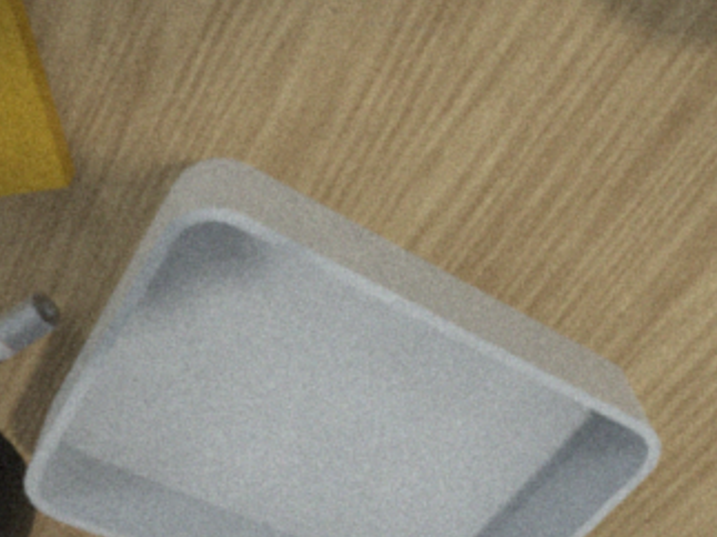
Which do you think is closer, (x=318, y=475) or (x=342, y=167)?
(x=342, y=167)

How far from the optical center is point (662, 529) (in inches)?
11.44

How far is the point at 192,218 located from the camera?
19.4 cm

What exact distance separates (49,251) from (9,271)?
12mm

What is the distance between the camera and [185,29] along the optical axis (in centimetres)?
20.2

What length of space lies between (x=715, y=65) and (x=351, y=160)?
8.9cm

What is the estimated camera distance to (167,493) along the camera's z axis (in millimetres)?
262

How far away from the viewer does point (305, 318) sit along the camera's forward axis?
0.781ft

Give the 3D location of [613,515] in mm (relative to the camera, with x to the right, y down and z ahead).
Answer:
(83, 81, 286)

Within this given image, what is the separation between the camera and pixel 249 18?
202mm

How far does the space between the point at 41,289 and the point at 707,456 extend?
0.668 ft

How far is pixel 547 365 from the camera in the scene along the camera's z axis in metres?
0.225

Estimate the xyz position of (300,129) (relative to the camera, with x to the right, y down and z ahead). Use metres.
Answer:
(-0.014, -0.033, 0.215)

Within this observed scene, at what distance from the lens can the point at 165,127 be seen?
0.213 m

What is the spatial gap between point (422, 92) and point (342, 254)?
43mm

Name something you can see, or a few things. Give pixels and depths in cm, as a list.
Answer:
- tray (331, 418): 25.5 cm
